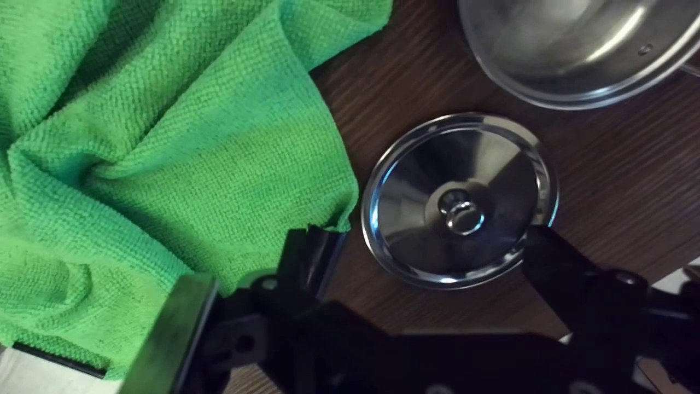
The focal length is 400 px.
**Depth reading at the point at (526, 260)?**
16.3 centimetres

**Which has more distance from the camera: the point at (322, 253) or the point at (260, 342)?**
the point at (322, 253)

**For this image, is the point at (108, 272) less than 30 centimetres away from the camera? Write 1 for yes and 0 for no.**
1

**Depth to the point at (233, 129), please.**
17.4 centimetres

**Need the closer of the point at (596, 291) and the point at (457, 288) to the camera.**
the point at (596, 291)

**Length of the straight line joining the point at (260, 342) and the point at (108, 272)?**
13.6 centimetres

